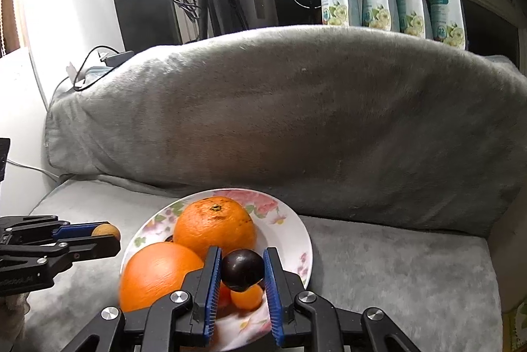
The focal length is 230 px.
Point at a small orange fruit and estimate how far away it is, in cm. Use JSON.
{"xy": [216, 220], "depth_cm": 18.3}
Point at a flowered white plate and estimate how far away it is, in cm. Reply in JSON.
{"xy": [280, 228], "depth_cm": 21.3}
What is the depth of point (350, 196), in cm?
21.0
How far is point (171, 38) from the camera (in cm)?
81.8
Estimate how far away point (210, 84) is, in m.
0.193
